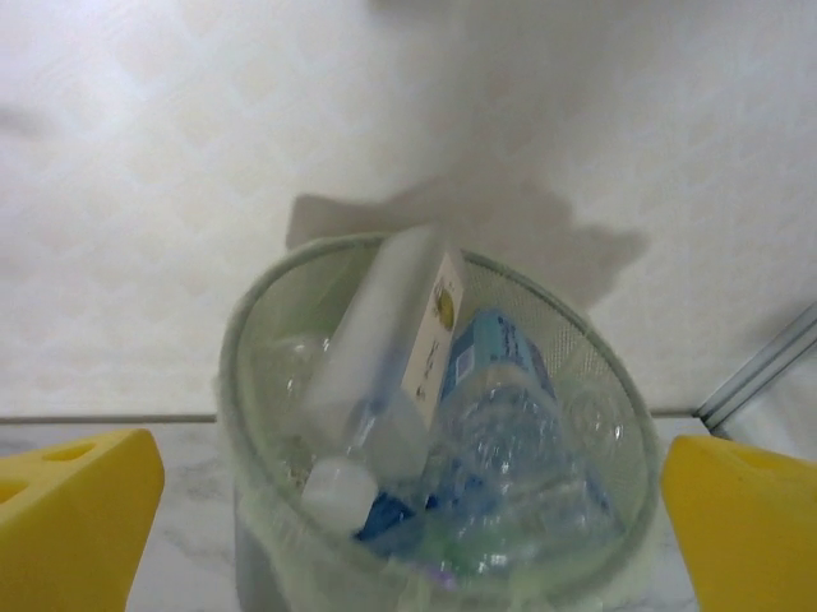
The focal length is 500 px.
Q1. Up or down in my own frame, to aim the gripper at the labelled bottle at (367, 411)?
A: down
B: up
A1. A

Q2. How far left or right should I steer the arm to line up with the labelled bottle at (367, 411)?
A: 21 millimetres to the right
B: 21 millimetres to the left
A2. B

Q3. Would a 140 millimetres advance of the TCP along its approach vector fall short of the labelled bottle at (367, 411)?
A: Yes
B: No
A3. B

